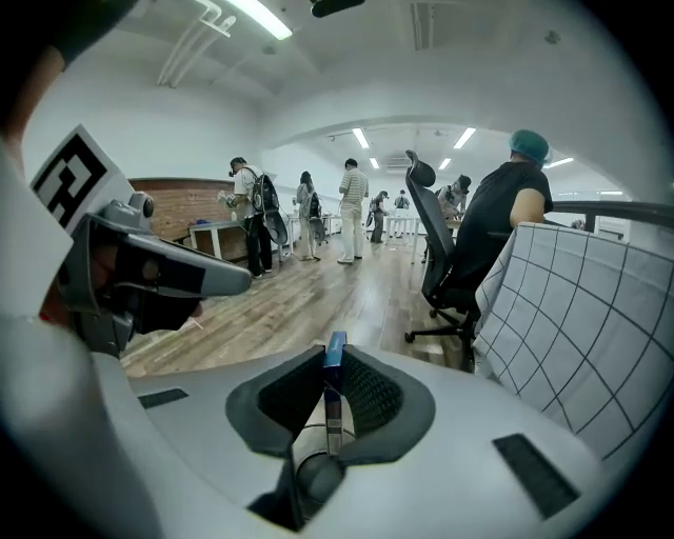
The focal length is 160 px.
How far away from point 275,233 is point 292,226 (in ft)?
5.173

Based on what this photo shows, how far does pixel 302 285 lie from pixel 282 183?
261.7 centimetres

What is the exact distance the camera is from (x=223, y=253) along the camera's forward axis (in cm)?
229.2

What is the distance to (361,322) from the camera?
3.608 feet

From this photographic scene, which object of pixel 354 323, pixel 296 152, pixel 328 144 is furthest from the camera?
pixel 328 144

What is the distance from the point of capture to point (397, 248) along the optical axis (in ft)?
11.762

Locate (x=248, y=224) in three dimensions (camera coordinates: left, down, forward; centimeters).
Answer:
(105.9, -52.5, 180.6)

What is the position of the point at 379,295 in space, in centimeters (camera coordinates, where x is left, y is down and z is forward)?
(-44.4, 27.2, 148.3)

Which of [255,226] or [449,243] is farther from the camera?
[255,226]

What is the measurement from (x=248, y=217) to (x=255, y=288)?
2.893 ft

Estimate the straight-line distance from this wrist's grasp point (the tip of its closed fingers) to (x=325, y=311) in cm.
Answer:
118.7

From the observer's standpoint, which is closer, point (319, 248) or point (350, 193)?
point (350, 193)

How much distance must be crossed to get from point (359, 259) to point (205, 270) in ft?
8.924

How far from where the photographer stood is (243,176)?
1590 mm

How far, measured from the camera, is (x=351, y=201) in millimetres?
2295

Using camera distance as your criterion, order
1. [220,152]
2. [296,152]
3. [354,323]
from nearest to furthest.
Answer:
[354,323], [220,152], [296,152]

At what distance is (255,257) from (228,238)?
0.937 meters

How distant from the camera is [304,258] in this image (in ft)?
9.314

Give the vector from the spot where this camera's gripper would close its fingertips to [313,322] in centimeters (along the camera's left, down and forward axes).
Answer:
(13.8, 34.8, 99.9)

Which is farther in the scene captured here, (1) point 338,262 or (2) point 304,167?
(2) point 304,167

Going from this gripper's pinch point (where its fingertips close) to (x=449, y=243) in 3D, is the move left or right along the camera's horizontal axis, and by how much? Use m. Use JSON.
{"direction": "right", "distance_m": 0.602}

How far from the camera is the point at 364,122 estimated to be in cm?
177.7

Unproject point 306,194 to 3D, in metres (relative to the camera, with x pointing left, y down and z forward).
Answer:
(0.450, -1.241, 2.553)

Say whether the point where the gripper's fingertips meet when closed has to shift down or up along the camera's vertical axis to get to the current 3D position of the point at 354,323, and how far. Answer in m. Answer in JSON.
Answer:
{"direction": "down", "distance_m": 0.350}

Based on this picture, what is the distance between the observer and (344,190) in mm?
2219

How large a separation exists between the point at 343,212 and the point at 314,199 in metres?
0.655

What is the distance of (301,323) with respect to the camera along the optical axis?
109.3 centimetres
